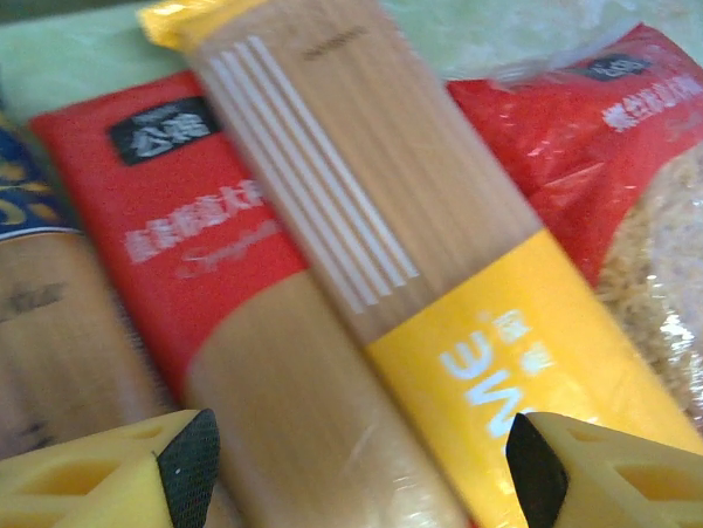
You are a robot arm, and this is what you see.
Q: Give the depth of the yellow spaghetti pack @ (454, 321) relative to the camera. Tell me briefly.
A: Around 15.2 cm.
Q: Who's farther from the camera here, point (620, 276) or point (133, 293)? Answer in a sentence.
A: Point (620, 276) lies farther out.
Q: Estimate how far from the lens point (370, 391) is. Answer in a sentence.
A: The camera is 15.8 cm from point (370, 391).
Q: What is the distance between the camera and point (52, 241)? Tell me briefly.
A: 15.0 cm from the camera.
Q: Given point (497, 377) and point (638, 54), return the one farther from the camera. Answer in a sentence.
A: Point (638, 54) is more distant.
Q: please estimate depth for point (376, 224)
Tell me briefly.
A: Roughly 15.9 cm.
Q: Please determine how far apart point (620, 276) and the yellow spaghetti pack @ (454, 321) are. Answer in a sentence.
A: The distance is about 9.7 cm.
